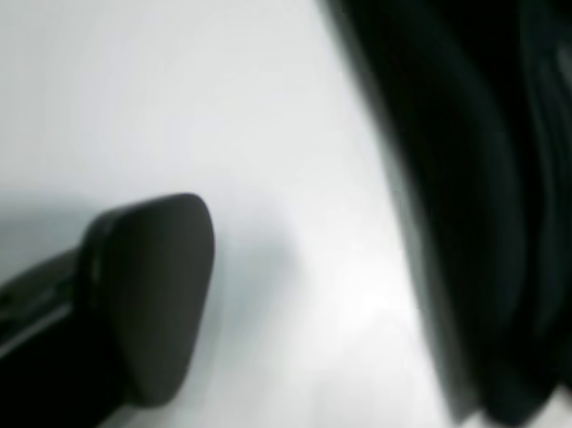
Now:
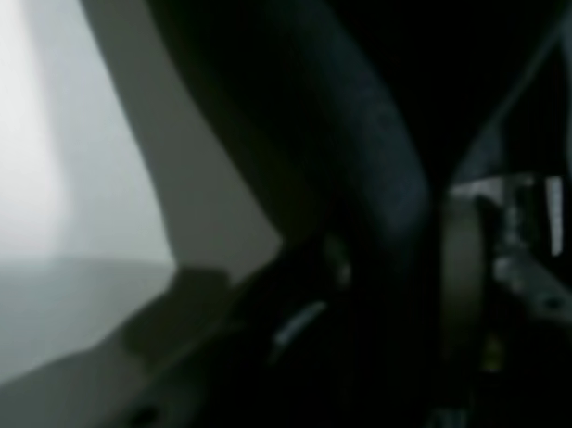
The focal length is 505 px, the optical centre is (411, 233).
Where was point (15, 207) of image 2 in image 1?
[305, 90]
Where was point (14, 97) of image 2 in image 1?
[299, 43]
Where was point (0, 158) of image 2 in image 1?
[298, 68]
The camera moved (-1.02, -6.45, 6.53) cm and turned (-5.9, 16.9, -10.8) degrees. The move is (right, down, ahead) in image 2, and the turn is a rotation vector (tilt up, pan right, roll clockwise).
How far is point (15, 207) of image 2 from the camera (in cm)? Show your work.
Same point in image 1: (305, 90)
Lens distortion: small
Without the rotation = (305, 90) rotated by (5.9, -16.9, 10.8) degrees = (167, -23)
Disparity in y = -23 - 207 = -230 px
Pixels from centre = -23 - 233 = -256 px
Depth = (focal length × move down - pixels from centre × move ahead) / disparity = (505 × (-6.45) - (-256) × 6.53) / (-230) = (-3257.25 - (-1671.68)) / (-230) = -1585.57 / (-230) = 6.9 cm
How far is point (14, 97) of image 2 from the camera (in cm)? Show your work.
Same point in image 1: (299, 43)
Lens distortion: small
Without the rotation = (299, 43) rotated by (5.9, -16.9, 10.8) degrees = (168, -81)
Disparity in y = -81 - 97 = -178 px
Pixels from centre = -81 - 233 = -314 px
Depth = (focal length × move down - pixels from centre × move ahead) / disparity = (505 × (-6.45) - (-314) × 6.53) / (-178) = (-3257.25 - (-2050.42)) / (-178) = -1206.83 / (-178) = 6.8 cm
